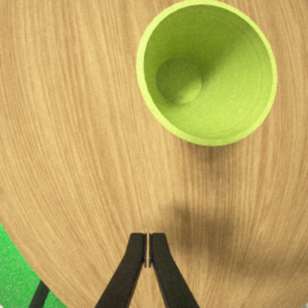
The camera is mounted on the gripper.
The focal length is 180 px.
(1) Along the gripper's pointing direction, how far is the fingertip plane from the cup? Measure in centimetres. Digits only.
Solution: 8.1
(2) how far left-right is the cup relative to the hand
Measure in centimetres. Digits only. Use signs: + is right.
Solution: 5.1
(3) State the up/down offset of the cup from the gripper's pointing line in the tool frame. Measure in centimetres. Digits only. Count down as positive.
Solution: -10.4
